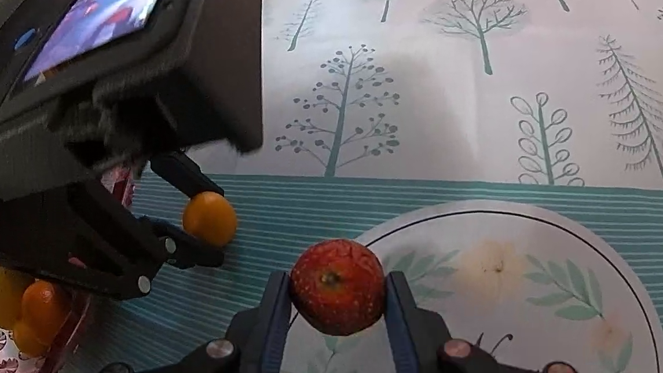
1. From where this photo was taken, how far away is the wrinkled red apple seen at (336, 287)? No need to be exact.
4 in from the camera.
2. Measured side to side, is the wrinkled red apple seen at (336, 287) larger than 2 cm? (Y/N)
Y.
